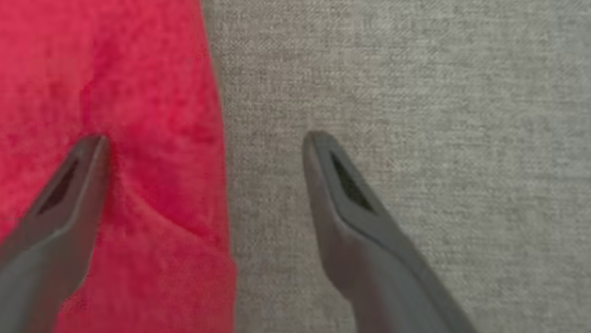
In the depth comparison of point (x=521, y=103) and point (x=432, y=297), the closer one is point (x=432, y=297).
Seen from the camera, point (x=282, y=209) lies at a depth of 11.7 cm.
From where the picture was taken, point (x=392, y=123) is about 12.1 cm away.
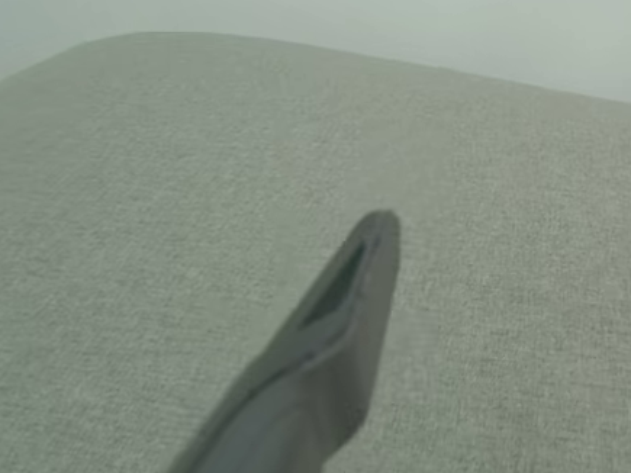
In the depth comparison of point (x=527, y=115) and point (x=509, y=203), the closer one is point (x=509, y=203).
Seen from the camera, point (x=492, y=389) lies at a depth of 24.5 cm.
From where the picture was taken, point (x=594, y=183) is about 34.6 cm away.
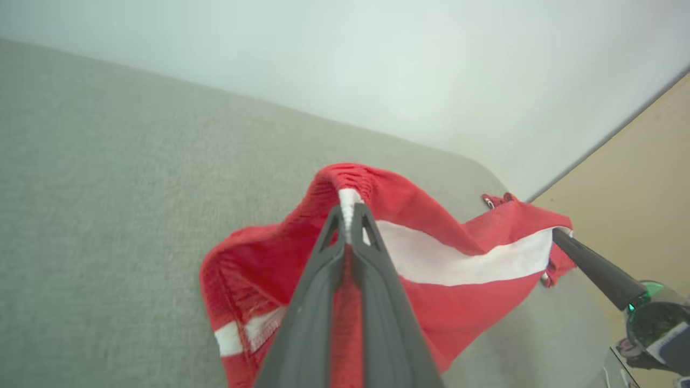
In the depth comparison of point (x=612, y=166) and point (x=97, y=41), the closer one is point (x=97, y=41).
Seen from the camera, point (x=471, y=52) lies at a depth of 62.8 cm.
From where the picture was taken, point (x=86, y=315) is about 14.8 cm away.
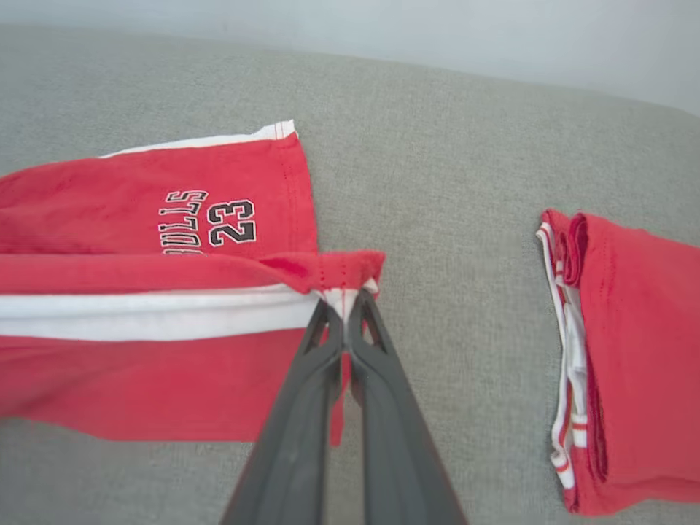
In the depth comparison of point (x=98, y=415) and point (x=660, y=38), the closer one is point (x=98, y=415).
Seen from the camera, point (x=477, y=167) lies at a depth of 28.6 cm.
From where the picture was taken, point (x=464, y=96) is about 33.5 cm away.
